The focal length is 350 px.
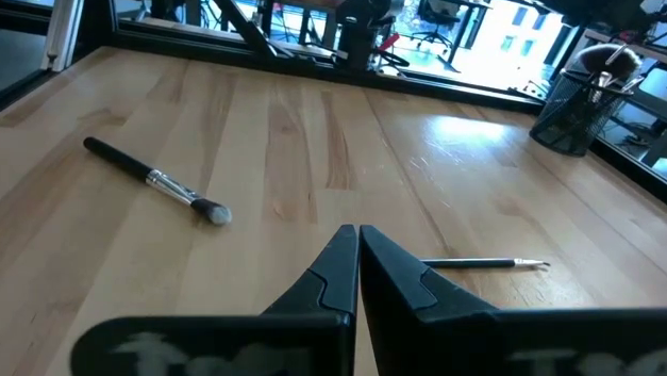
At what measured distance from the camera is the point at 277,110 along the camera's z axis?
16.26 inches

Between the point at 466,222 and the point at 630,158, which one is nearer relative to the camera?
the point at 466,222

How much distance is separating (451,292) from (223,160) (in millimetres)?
272

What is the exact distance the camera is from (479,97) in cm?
58.9

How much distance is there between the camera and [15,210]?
0.705 ft

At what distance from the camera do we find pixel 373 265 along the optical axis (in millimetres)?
84

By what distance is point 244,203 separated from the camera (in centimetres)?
26.5

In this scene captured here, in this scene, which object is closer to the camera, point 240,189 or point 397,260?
point 397,260

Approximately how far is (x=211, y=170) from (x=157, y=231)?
0.079 meters

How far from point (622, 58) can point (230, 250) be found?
0.560 metres

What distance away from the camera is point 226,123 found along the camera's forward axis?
36.2 centimetres

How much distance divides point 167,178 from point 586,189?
45.8 centimetres

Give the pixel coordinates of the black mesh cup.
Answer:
(574,115)

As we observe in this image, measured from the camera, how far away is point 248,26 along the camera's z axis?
1.555 feet

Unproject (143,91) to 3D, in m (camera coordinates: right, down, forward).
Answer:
(-0.212, -0.108, 0.380)

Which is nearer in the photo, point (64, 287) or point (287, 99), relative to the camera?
point (64, 287)

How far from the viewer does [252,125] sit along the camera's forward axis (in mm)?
370

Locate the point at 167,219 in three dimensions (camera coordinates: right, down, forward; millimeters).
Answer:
(-113, 22, 236)
